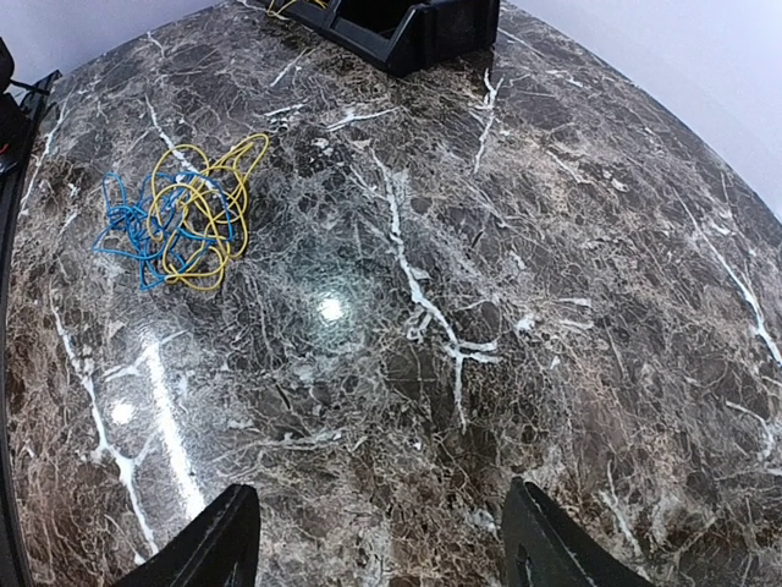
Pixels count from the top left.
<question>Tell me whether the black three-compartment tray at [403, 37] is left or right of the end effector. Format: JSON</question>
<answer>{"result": "right"}</answer>
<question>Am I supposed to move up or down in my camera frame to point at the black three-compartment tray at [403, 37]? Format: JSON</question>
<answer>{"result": "up"}</answer>
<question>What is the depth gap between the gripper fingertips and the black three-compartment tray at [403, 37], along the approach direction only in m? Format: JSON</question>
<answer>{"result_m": 0.342}</answer>
